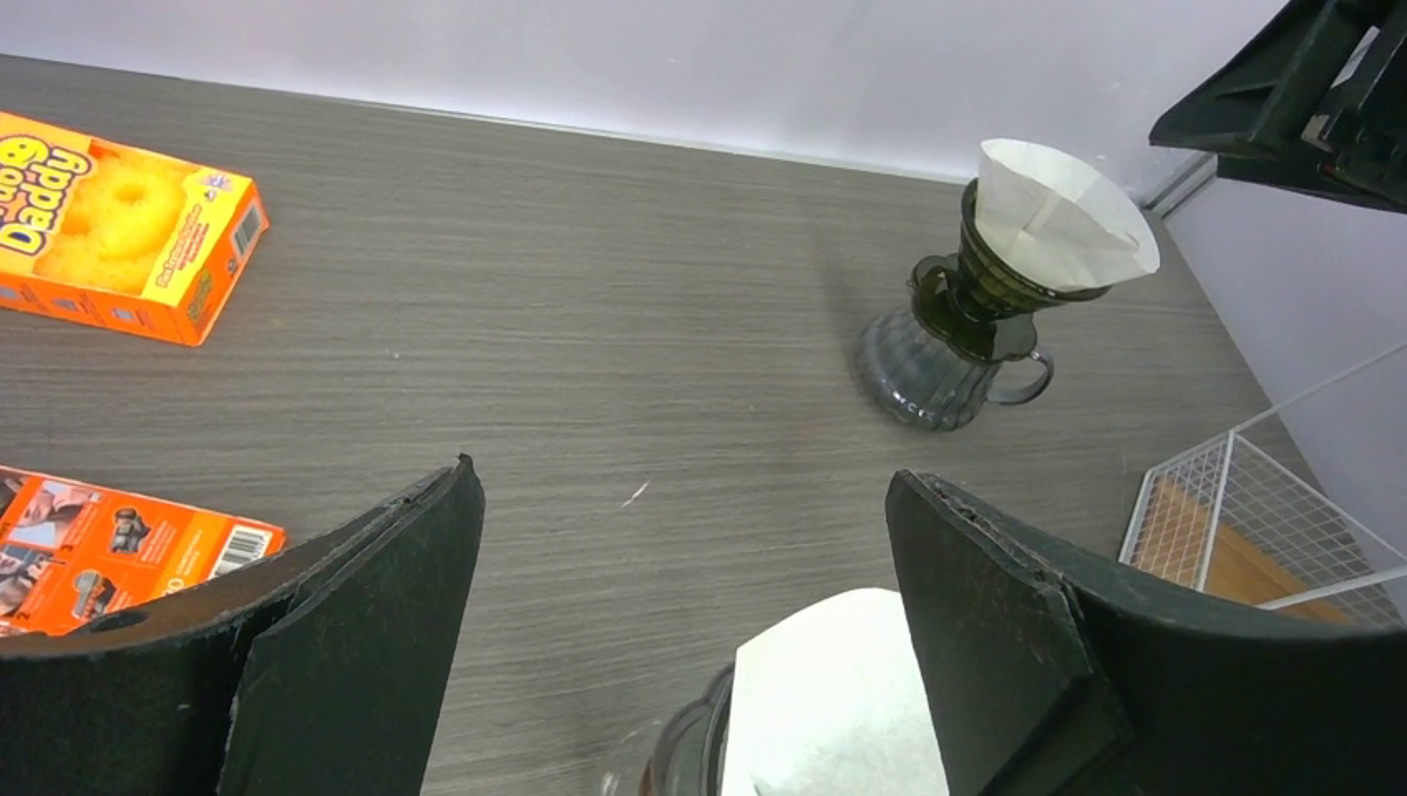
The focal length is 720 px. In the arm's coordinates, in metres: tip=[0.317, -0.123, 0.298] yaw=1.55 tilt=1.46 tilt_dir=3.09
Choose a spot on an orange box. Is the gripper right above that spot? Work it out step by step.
Orange box: pixel (133, 224)
Spot straight below the gripper: (529, 718)
Offset right in the image ≈ -0.258 m
Offset up in the image ≈ 0.237 m
Image right, in the arm's axes = (cos(yaw), sin(yaw)) = (cos(1.55), sin(1.55)) = (0.021, 1.000)
Image up, in the arm's axes = (-sin(yaw), cos(yaw)) = (-1.000, 0.021)
Move = offset right × image right + offset up × image up = -0.258 × (0.021, 1.000) + 0.237 × (-1.000, 0.021) = (-0.242, -0.253) m
Goal = tip + move = (0.317, -0.123) + (-0.242, -0.253) = (0.075, -0.376) m
Distance to move = √((-0.242)² + (-0.253)²) = 0.350 m
Lined up (within 0.02 m)? 0.350 ≥ 0.02, so no
